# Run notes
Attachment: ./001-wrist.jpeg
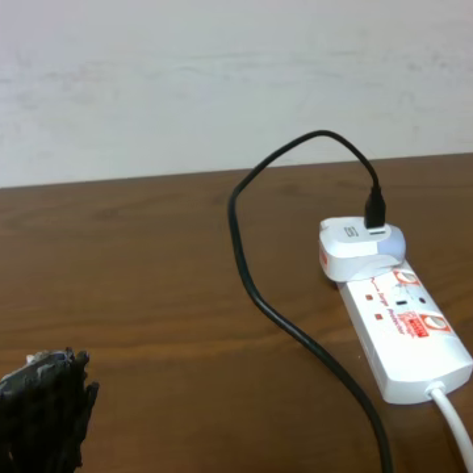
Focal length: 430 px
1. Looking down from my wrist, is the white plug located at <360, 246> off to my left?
No.
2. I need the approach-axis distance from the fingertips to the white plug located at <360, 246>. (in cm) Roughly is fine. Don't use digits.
Twenty-four centimetres.
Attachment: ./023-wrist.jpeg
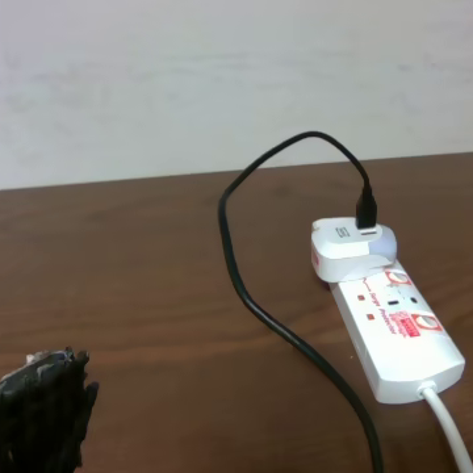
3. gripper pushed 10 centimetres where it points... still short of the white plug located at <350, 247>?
Yes.
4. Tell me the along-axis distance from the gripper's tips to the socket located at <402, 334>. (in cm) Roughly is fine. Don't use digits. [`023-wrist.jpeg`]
Seventeen centimetres.
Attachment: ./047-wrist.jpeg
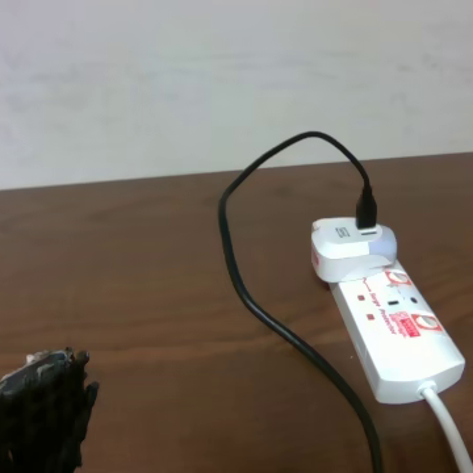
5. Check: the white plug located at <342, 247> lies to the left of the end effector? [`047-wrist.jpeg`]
No.
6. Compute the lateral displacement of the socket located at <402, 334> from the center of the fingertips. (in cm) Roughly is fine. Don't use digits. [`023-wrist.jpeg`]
Right: eight centimetres.
